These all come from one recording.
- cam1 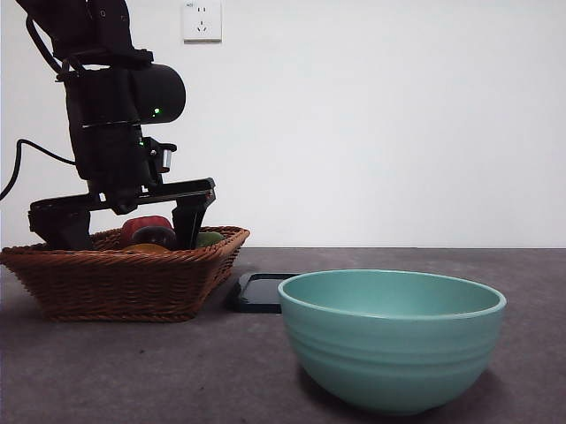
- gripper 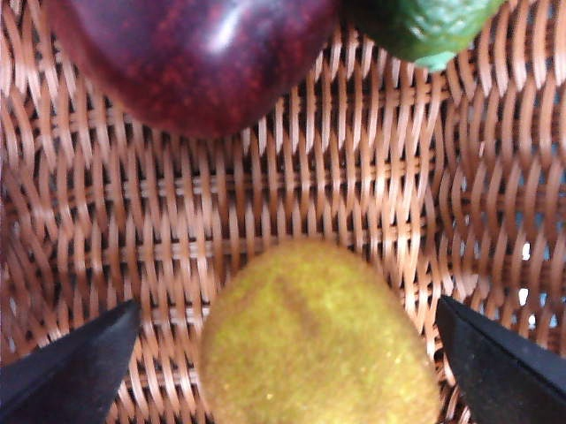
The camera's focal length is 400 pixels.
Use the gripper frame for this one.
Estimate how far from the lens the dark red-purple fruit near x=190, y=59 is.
7.6 centimeters.
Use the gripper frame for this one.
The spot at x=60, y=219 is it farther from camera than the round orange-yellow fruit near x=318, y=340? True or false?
True.
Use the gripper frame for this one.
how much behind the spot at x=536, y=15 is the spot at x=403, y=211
3.5 centimeters.
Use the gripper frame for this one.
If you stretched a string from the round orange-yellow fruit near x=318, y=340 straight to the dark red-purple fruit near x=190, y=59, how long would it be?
6.5 centimeters.
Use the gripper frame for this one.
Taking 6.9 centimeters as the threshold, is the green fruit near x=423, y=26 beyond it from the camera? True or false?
True.
